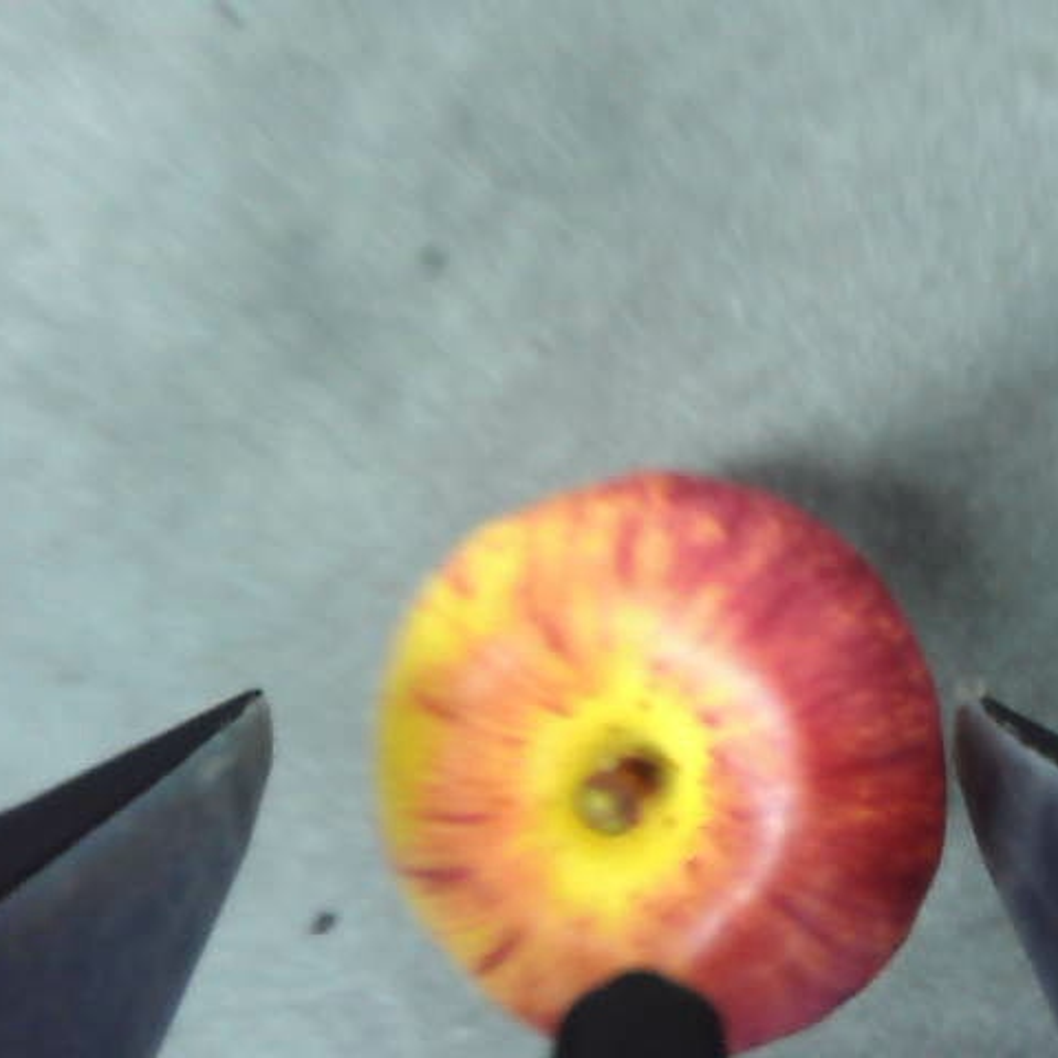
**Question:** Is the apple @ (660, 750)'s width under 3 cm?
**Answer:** no

